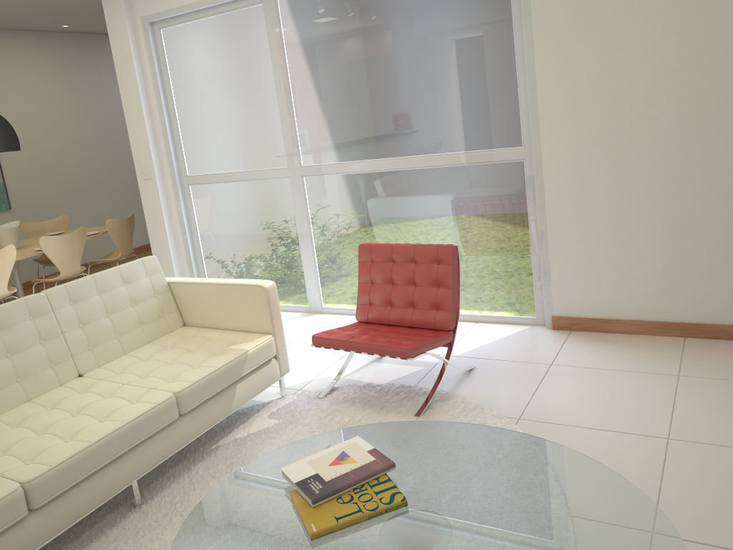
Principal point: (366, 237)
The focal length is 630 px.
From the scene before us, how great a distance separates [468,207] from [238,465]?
2.40 m

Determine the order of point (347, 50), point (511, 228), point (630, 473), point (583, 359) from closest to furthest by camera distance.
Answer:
1. point (630, 473)
2. point (583, 359)
3. point (511, 228)
4. point (347, 50)

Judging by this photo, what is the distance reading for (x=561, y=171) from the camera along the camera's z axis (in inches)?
163

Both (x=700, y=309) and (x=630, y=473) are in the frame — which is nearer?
(x=630, y=473)

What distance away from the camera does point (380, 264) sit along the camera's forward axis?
4.01 meters

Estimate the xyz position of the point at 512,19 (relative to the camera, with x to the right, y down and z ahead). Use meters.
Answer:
(0.95, -1.42, 4.13)

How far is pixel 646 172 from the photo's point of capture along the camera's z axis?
3.90 meters

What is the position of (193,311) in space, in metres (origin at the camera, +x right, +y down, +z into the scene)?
(-1.10, 0.47, 4.03)

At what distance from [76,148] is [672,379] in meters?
7.89

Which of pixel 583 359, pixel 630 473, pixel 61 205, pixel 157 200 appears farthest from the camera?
pixel 61 205

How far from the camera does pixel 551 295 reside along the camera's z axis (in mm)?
4370

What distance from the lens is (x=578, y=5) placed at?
3.86 metres

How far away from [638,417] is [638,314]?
44.8 inches

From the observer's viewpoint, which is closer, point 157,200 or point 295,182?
point 295,182

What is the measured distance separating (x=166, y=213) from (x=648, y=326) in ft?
13.8

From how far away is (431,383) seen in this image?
12.5ft

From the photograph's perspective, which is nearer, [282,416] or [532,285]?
[282,416]

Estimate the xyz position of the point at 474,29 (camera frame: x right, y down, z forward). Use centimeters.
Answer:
(73, -140, 427)

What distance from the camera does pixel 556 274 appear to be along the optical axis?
432 centimetres

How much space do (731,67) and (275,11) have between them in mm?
3213

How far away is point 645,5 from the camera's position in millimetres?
3688

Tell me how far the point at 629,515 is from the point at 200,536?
1.31 metres

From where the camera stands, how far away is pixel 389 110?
15.5 ft
